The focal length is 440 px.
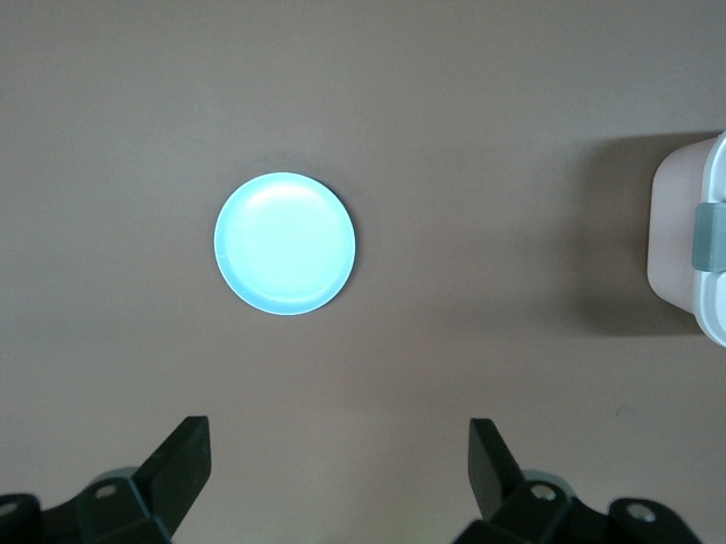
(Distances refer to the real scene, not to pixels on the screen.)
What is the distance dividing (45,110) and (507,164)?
0.60 metres

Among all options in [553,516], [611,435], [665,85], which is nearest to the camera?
[553,516]

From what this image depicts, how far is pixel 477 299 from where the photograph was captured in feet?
1.91

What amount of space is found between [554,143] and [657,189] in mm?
132

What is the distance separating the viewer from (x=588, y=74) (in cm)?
52.3

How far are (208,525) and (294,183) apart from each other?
54.0cm

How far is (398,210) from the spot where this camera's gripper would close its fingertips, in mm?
432

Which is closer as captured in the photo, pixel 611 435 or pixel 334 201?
pixel 334 201

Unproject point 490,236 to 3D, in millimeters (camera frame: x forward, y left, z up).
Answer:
(566, -160, 52)

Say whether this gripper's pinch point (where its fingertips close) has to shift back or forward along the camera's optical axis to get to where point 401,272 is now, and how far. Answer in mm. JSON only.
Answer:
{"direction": "forward", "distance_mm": 418}

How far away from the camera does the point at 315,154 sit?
1.839 feet

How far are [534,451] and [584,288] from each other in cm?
24.2

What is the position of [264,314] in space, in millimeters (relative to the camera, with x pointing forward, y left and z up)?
(605, 140, -52)

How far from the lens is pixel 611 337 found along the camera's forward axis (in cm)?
58.0

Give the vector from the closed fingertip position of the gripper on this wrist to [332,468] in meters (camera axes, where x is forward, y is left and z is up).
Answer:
(0.478, 0.039, -0.219)

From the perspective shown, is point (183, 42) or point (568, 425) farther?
point (568, 425)

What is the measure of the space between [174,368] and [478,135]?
20.60 inches

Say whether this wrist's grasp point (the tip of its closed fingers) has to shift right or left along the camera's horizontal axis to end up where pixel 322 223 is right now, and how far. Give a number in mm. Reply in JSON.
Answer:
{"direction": "left", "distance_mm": 46}

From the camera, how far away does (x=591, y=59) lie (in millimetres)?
519

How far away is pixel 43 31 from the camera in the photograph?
552mm

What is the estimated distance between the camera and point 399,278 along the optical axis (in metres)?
0.58

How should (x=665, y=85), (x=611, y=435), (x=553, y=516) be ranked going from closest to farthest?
(x=553, y=516) < (x=665, y=85) < (x=611, y=435)

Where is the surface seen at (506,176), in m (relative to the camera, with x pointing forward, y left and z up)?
(0.551, -0.176, 0.127)

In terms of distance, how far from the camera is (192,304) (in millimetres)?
608

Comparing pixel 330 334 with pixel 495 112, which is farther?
pixel 330 334

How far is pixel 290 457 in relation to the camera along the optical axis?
2.110ft

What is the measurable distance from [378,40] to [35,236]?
1.743ft
